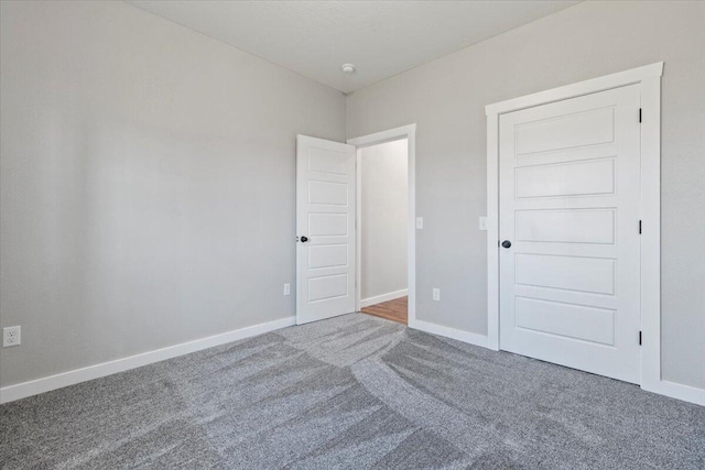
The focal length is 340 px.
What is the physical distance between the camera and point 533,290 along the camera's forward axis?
9.13ft

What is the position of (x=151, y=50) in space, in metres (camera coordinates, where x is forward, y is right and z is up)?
(2.68, -1.61, 1.48)

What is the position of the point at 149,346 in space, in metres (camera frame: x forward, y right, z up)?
(2.69, -1.63, -0.89)

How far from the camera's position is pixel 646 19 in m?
2.26

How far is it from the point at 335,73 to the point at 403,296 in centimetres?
323

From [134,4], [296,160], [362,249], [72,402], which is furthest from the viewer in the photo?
[362,249]

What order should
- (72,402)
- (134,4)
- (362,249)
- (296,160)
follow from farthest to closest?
1. (362,249)
2. (296,160)
3. (134,4)
4. (72,402)

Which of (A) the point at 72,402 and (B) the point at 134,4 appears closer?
(A) the point at 72,402

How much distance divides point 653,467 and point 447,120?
2.86 m

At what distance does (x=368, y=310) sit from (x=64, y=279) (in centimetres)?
304

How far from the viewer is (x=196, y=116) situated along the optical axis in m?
2.94

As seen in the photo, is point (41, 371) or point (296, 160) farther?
point (296, 160)

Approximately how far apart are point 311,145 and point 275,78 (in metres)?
0.77

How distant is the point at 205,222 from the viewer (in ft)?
9.86

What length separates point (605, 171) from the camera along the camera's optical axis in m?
2.42

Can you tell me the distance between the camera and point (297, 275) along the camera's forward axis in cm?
365

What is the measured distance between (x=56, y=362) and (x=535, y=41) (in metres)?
4.31

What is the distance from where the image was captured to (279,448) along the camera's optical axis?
5.42ft

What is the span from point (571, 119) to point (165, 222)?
3.33 metres

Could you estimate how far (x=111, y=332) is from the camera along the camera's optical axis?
98.7 inches

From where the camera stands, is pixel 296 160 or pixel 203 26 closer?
pixel 203 26

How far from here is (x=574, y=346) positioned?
257 centimetres

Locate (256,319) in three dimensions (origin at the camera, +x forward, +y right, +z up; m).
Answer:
(3.37, -0.97, -0.85)
